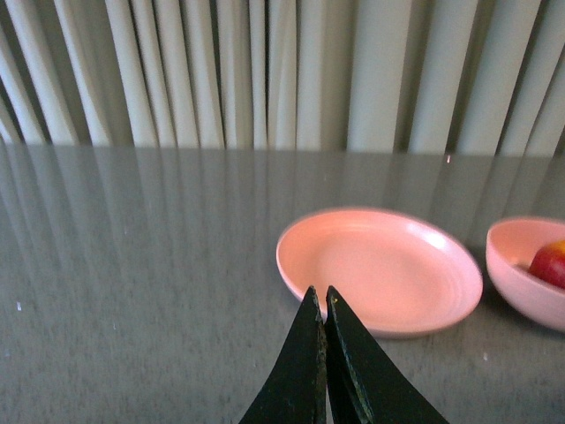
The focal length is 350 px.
Which of the two, pixel 530,282 or the plate at 380,269, is further from the camera?
plate at 380,269

between pixel 55,232 and pixel 295,366 which is further from camera
pixel 55,232

Kindly provide the distance between the plate at 380,269 and pixel 295,366. Give it in cm.
32.0

How much distance separates the camera from pixel 261,128? Give it in cm.
71.2

